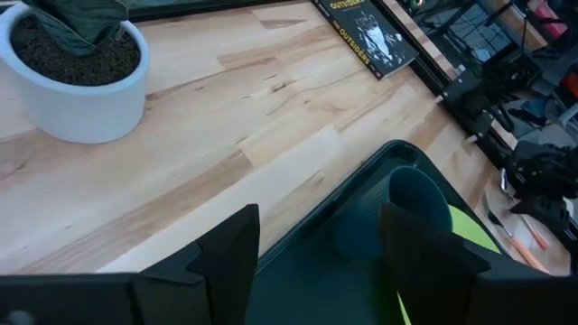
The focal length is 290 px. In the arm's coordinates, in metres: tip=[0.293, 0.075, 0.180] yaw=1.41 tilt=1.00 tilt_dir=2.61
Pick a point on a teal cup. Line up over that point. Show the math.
Teal cup: at (406, 189)
Spot straight below the gripper: (196, 288)
Error right in the image ≈ 0.177 m
Error up in the image ≈ 0.097 m
Image right, in the arm's axes = (cos(yaw), sin(yaw)) = (cos(1.41), sin(1.41)) = (0.160, 0.987)
Image up, in the arm's axes = (-sin(yaw), cos(yaw)) = (-0.987, 0.160)
Move = error right * image right + error up * image up = 0.177 * (0.160, 0.987) + 0.097 * (-0.987, 0.160) = (-0.067, 0.190) m
Target = tip + move = (0.293, 0.075) + (-0.067, 0.190) = (0.226, 0.265) m
Length of the move = sqrt((-0.067)^2 + 0.190^2) = 0.201 m
Lined up before moving (within 0.02 m)? 0.201 >= 0.02, so no
